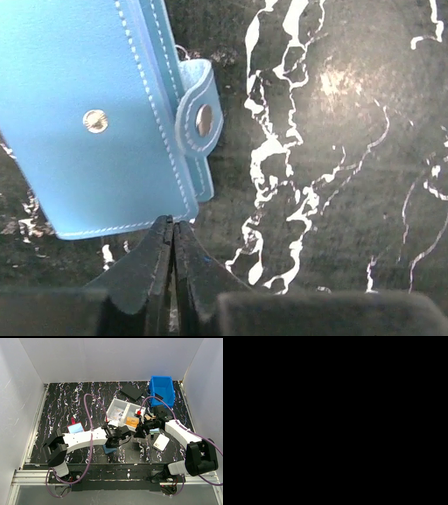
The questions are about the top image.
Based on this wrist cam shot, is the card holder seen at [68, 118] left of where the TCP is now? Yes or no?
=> yes
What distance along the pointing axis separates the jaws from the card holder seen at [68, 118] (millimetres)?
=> 22
